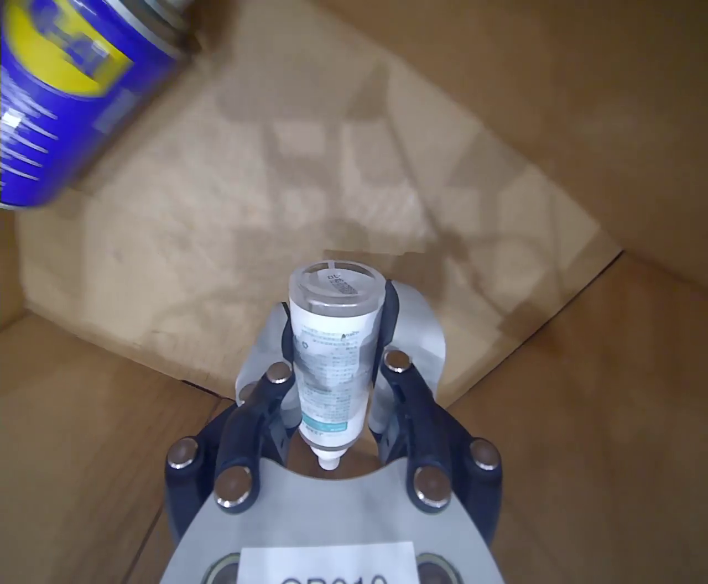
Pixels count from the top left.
the box at pixel [399, 144] observed depth:
108 mm
the small white tube at pixel [332, 366] distance from lens:
104 mm
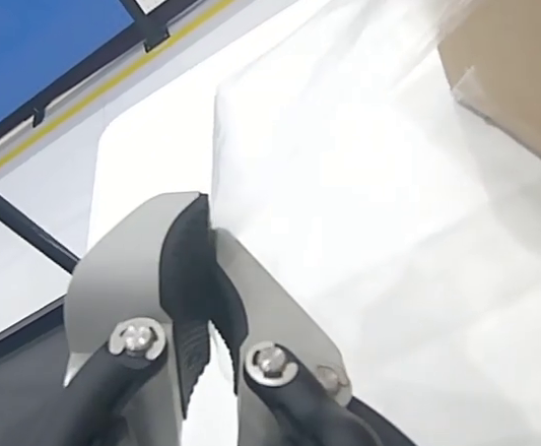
pixel [488, 171] observed depth:
239 mm
pixel [296, 413] distance from lens:
79 mm
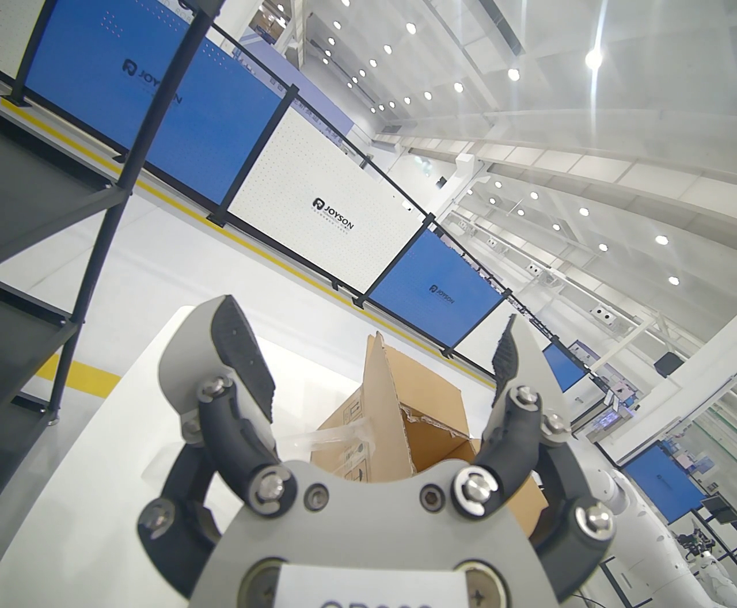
pixel [409, 212] observed depth:
2529 mm
pixel [380, 270] distance from lens:
2782 mm
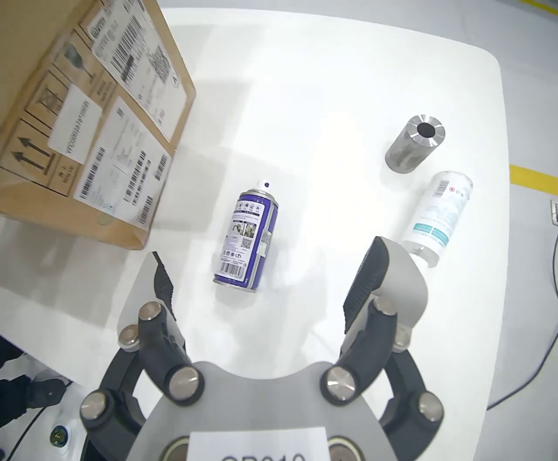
pixel [482, 270] observed depth:
219 mm
the white bottle at pixel [438, 214] distance from lens:
195 mm
